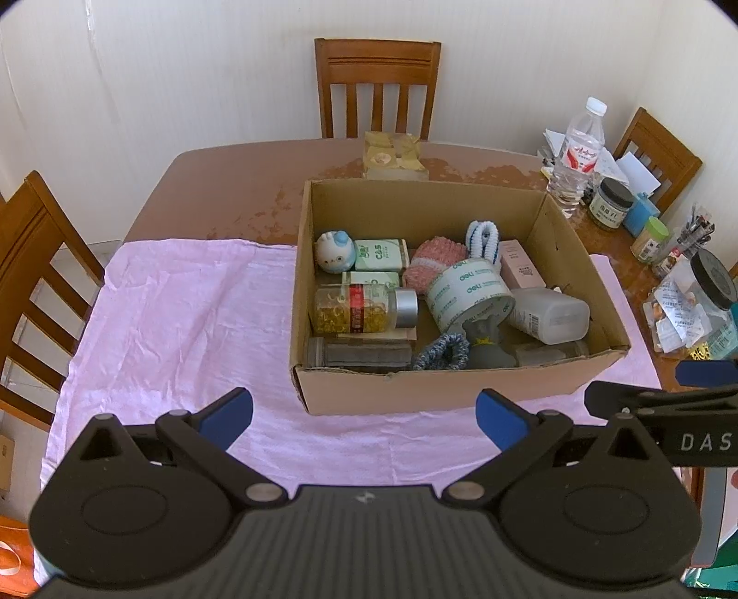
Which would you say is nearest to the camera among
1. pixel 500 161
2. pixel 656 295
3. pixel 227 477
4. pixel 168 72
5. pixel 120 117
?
pixel 227 477

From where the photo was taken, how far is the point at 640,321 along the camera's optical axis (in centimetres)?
39.0

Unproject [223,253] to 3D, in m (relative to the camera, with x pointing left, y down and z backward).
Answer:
(0.183, -0.073, -0.411)

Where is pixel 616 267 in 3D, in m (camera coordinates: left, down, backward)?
(-0.411, -0.070, -0.452)

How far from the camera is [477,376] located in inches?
9.01

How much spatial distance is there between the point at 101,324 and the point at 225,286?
0.178 meters

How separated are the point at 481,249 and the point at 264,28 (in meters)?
0.954

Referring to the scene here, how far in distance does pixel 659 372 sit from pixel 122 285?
0.739m

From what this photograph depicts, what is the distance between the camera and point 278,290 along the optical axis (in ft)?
1.259

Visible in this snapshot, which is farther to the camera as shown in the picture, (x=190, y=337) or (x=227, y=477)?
(x=190, y=337)

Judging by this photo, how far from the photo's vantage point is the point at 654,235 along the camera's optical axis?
421 mm

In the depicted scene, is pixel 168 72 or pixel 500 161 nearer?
pixel 500 161

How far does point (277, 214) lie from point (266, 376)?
0.249m

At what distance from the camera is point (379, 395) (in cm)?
25.4

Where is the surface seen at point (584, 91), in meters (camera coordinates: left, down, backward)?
(-0.811, -0.816, -0.892)

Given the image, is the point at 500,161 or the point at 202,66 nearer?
the point at 500,161

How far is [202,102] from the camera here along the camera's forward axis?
0.896m

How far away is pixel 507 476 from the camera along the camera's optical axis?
0.206ft

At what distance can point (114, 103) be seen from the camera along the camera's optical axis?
79.7 cm

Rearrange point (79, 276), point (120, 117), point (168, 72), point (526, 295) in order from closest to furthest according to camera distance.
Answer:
point (526, 295)
point (168, 72)
point (120, 117)
point (79, 276)

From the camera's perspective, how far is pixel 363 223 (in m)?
0.385

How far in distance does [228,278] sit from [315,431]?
0.212 m

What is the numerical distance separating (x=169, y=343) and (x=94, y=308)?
0.150 meters
